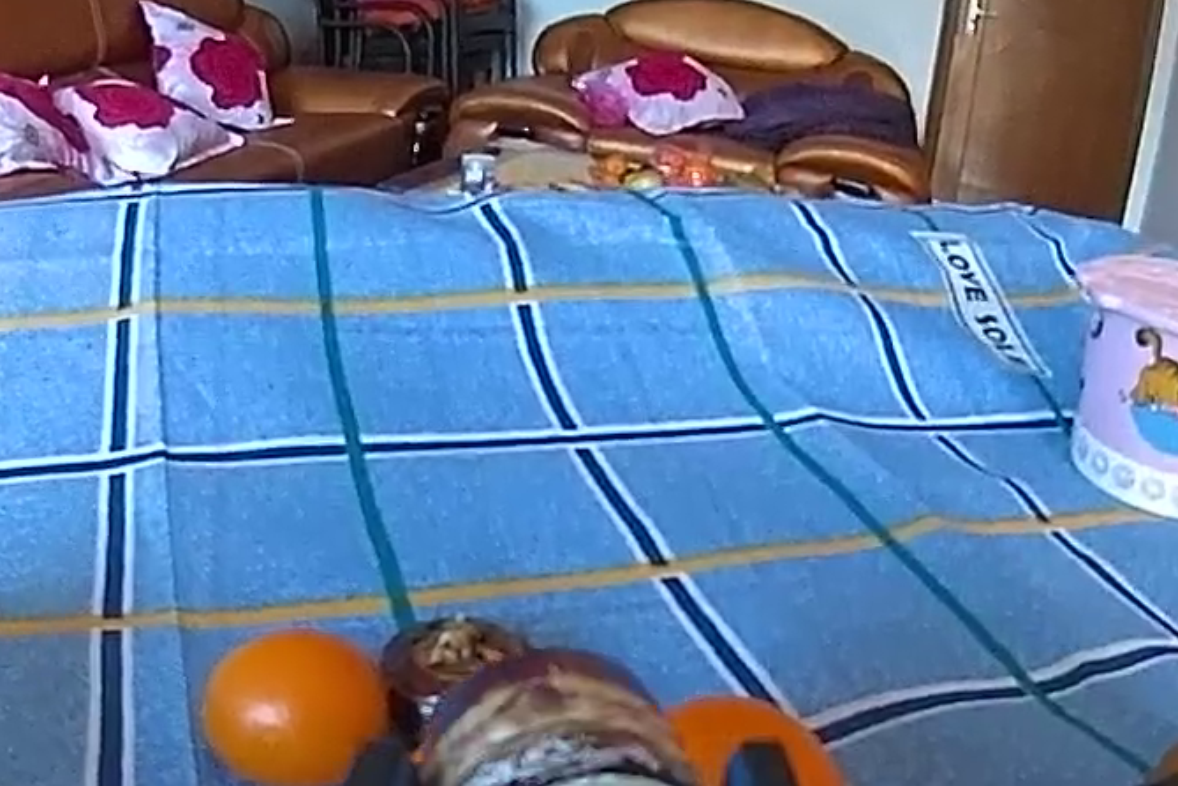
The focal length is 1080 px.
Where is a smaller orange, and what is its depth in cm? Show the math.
Position in the image: (293, 707)
Opposite edges: (232, 770), (352, 645)
Size in the image = sqrt((352 - 232)**2 + (770 - 645)**2) = 173 px
Actual size ~ 3.7 cm
Depth = focal length * actual size / size in the image = 1080 * 3.7 / 173 = 23.1 cm
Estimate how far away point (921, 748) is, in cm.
24.7
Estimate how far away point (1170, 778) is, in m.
0.130
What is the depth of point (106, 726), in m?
0.230
